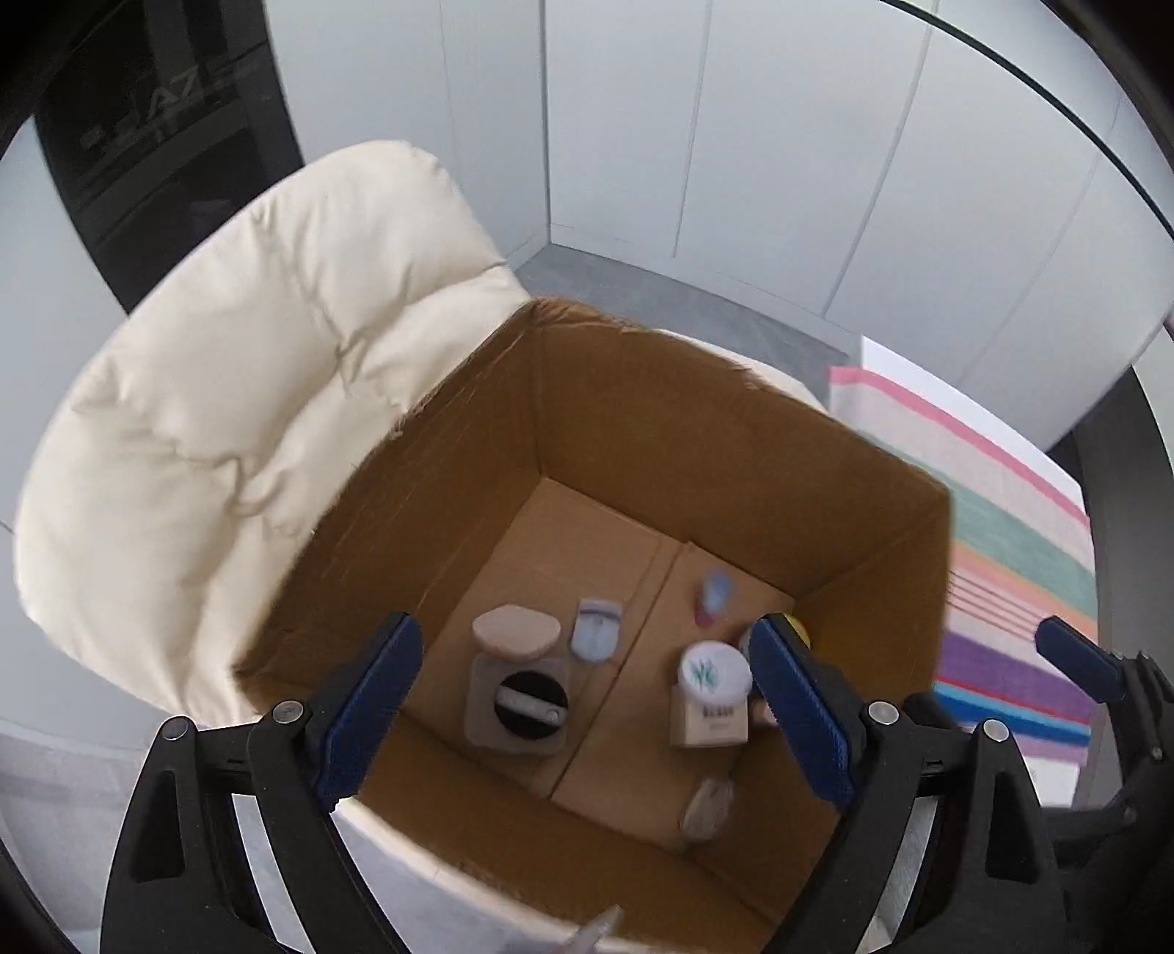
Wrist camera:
Operator: Seen from the camera, which direction should I sweep my arm to get from the pink puff over to the pink cap near [715, 596]: left or right?
Robot: right
Operator: Picture this frame reflected across its horizontal center line. On which side of the pink cap near [715, 596], right or left, does the pink puff land?
Robot: left
